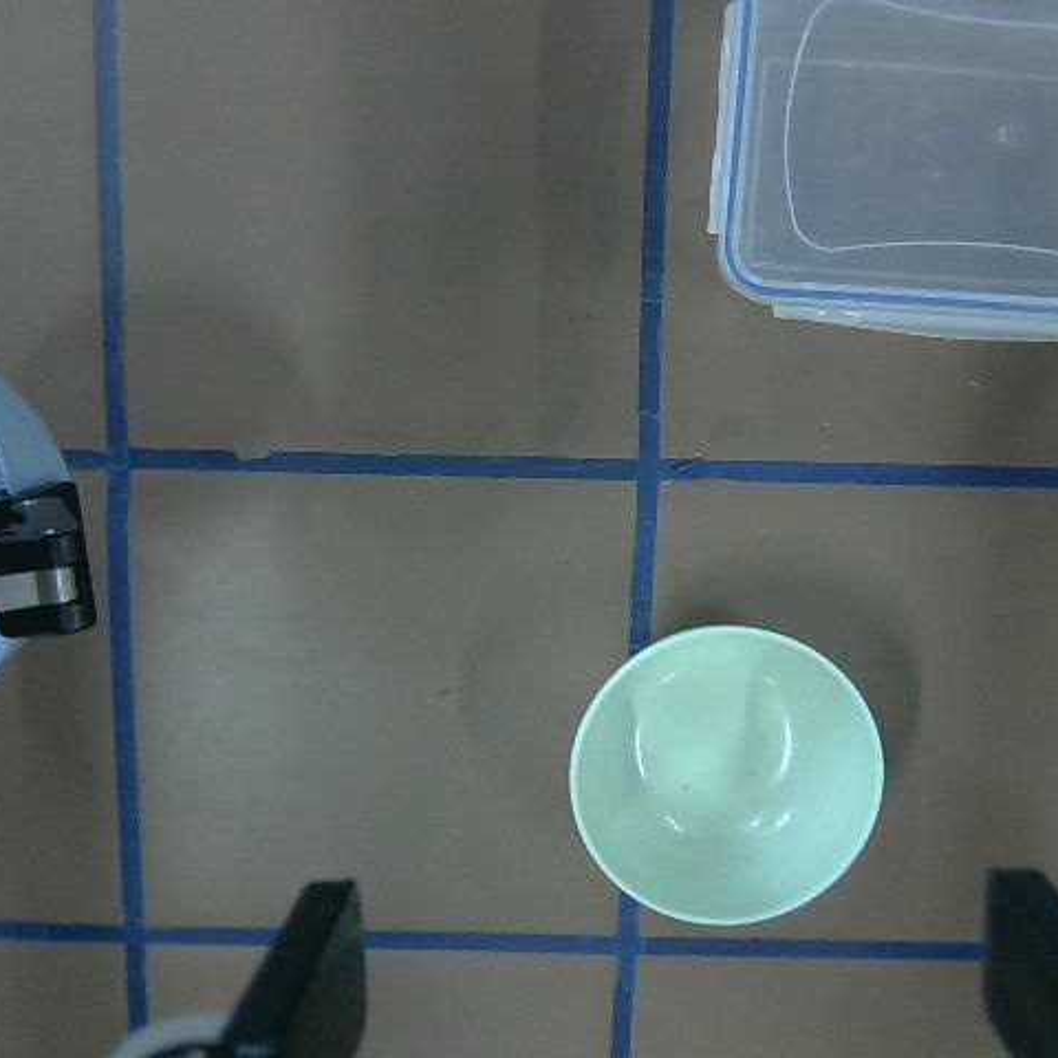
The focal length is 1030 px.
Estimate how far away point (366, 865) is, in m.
0.508
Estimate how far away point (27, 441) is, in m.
0.386
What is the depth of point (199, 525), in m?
0.481
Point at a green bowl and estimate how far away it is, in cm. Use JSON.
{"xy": [726, 781], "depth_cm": 49.5}
